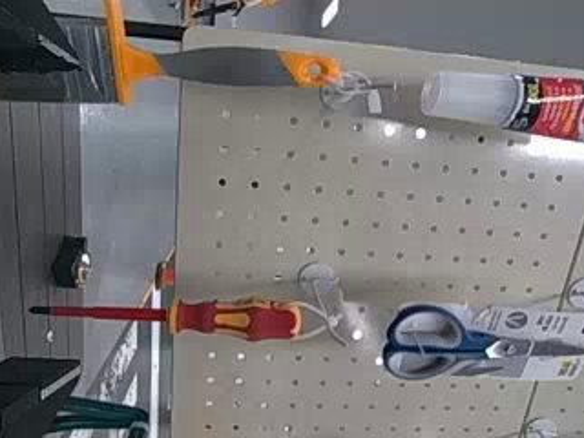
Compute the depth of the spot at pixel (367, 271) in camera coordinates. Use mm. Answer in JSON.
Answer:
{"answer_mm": 388}
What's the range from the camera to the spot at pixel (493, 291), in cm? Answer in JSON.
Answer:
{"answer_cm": 41.2}
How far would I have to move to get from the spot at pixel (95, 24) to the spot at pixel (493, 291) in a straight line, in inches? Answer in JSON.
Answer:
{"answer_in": 16.3}
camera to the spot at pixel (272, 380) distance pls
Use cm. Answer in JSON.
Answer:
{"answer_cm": 40.6}
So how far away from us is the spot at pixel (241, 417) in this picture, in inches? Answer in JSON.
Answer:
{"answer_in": 16.2}
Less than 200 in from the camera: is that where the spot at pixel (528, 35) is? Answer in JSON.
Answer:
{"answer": true}
